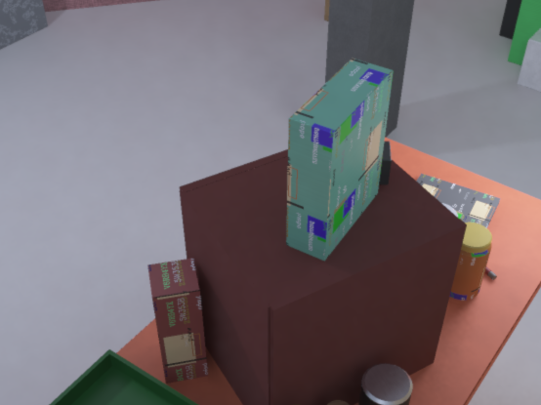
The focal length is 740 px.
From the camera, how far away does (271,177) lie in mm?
1099

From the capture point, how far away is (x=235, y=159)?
2.644 m

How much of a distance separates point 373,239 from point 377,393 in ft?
0.757

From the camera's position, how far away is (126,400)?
116.7 centimetres

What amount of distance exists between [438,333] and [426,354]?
0.047 m

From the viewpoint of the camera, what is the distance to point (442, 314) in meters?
1.139

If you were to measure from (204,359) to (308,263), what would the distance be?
31.4 centimetres

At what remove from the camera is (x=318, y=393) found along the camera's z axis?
108.2cm

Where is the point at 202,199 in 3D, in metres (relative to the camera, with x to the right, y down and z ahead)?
(-0.097, -0.004, 1.060)

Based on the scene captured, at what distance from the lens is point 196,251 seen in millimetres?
1101

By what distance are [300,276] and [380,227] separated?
0.480 ft

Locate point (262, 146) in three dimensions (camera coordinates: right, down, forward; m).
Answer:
(-0.030, -0.203, 2.702)

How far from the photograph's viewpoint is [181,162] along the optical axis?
2.631m

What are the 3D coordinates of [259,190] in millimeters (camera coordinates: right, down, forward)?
(-16, -17, 1075)

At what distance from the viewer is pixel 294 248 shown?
0.984 metres

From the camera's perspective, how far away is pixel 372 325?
104.6 centimetres
